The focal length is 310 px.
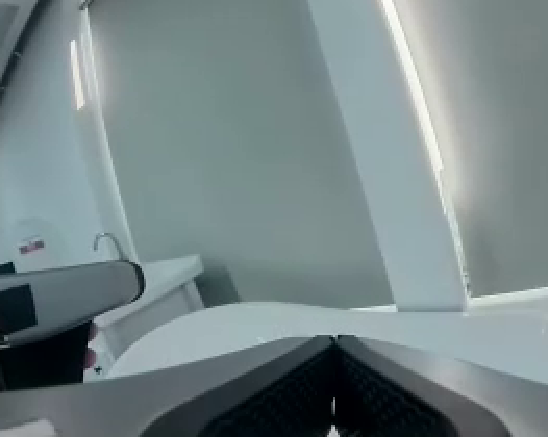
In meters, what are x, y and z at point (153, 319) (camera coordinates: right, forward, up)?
(-0.460, 1.184, -0.381)

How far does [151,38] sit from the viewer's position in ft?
4.62

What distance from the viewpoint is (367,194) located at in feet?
2.88

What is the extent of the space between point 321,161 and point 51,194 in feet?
7.01

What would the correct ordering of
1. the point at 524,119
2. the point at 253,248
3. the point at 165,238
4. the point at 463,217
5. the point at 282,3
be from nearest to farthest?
1. the point at 524,119
2. the point at 463,217
3. the point at 282,3
4. the point at 253,248
5. the point at 165,238

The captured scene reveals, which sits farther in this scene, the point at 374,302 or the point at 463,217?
the point at 374,302

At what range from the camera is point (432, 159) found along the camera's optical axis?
0.77m

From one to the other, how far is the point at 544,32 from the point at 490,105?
0.27m

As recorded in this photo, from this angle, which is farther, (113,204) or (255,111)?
(113,204)

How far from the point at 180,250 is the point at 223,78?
892mm

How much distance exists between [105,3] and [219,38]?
40.84 inches

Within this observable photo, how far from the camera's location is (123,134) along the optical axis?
5.565 feet

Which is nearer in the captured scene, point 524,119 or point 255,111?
point 524,119

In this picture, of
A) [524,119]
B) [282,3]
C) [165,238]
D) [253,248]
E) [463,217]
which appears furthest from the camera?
[165,238]

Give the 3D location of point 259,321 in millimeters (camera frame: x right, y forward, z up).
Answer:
(-56, 1100, -359)

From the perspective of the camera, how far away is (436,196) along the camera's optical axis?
30.30 inches

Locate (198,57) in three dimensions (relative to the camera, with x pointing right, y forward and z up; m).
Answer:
(-0.342, 1.265, 0.680)

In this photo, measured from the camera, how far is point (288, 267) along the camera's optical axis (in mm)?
1287

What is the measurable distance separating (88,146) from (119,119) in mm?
266

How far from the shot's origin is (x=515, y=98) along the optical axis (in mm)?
690

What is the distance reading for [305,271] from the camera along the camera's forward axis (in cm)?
124.9

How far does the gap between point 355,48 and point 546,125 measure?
604 mm

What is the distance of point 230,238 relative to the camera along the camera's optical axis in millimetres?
1426
